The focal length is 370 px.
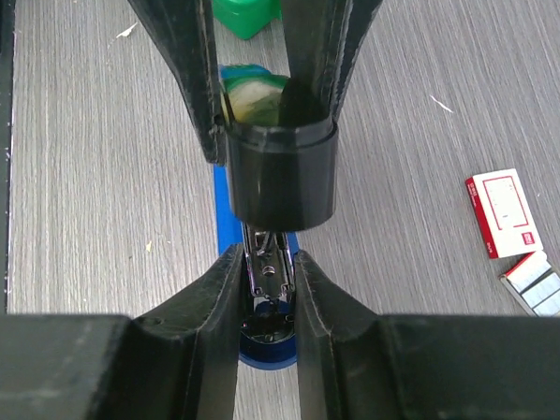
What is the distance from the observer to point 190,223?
291 mm

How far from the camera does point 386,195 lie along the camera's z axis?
0.305 metres

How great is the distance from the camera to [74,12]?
33.2 cm

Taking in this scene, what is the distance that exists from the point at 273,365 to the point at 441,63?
31.9 centimetres

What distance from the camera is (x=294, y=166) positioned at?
0.261 feet

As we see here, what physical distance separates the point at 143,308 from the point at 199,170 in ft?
0.381

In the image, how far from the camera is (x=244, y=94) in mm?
94

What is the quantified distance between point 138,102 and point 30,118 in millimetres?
91

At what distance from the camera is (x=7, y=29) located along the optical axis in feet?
1.066

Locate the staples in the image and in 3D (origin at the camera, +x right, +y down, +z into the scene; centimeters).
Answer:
(540, 285), at (20.3, 5.9, 28.5)

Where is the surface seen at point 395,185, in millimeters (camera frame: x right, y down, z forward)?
(97, -20, 308)

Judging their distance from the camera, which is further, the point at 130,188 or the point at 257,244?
the point at 130,188

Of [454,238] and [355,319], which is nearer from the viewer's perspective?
[355,319]

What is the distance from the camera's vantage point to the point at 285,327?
0.134 metres

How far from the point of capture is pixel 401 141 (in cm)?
31.7

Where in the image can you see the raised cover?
(281, 180)

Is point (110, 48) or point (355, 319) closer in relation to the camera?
point (355, 319)

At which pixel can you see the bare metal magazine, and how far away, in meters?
[272, 255], 0.130 meters

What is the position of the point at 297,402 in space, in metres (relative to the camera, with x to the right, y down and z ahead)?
(0.013, 0.140, 0.264)
